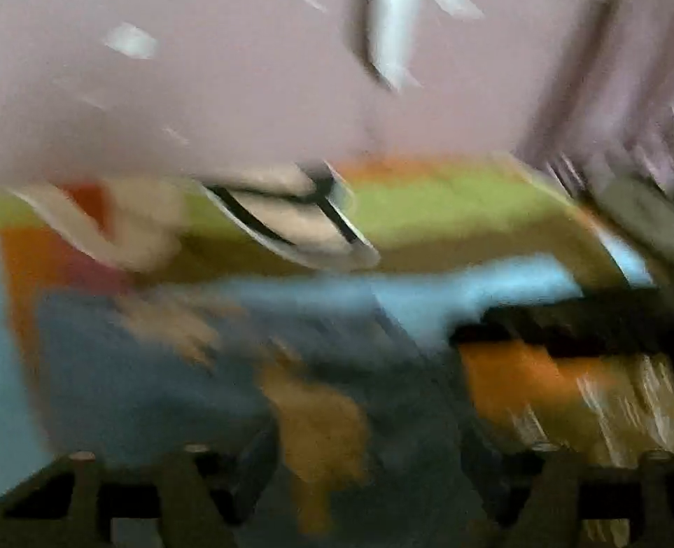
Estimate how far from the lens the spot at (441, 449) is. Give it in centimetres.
Roughly 23.2 centimetres.

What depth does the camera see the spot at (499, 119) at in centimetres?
Approximately 66.1 centimetres.

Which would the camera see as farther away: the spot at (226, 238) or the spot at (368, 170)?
That's the spot at (368, 170).

